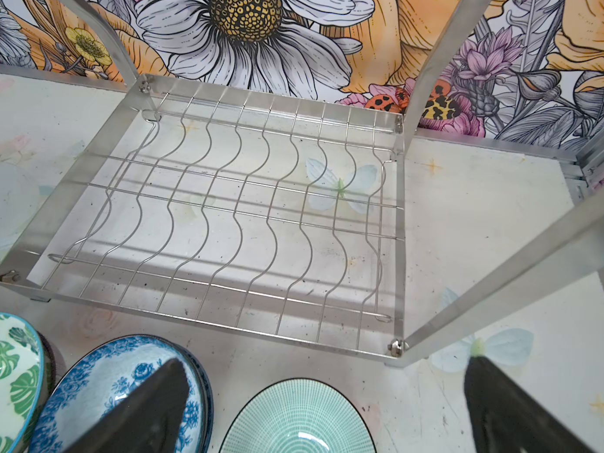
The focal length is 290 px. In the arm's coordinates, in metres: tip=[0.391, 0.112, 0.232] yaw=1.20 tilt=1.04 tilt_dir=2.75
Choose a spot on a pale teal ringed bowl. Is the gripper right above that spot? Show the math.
Pale teal ringed bowl: pixel (297, 417)
Going straight down, the gripper lands at: (314, 394)
Gap right in the picture: about -0.013 m
Gap up in the picture: about -0.014 m
Picture right, in the arm's axes = (cos(yaw), sin(yaw)) = (cos(1.20), sin(1.20)) = (0.362, 0.932)
Picture up, in the arm's axes = (-sin(yaw), cos(yaw)) = (-0.932, 0.362)
Move = gap right * picture right + gap up * picture up = -0.013 * (0.362, 0.932) + (-0.014) * (-0.932, 0.362) = (0.008, -0.017) m
Target = tip + move = (0.391, 0.112) + (0.008, -0.017) = (0.399, 0.095) m
Length of the move = sqrt(0.008^2 + (-0.017)^2) = 0.019 m
Lined up (within 0.02 m)? 0.019 < 0.02, so yes
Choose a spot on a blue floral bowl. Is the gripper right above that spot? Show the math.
Blue floral bowl: pixel (117, 366)
Going straight down, the gripper lands at: (314, 394)
Gap right in the picture: about -0.161 m
Gap up in the picture: about 0.020 m
Picture right, in the arm's axes = (cos(yaw), sin(yaw)) = (cos(1.20), sin(1.20)) = (0.362, 0.932)
Picture up, in the arm's axes = (-sin(yaw), cos(yaw)) = (-0.932, 0.362)
Move = gap right * picture right + gap up * picture up = -0.161 * (0.362, 0.932) + 0.020 * (-0.932, 0.362) = (-0.077, -0.143) m
Target = tip + move = (0.391, 0.112) + (-0.077, -0.143) = (0.314, -0.031) m
Length of the move = sqrt((-0.077)^2 + (-0.143)^2) = 0.162 m
Lined up (within 0.02 m)? 0.162 >= 0.02, so no
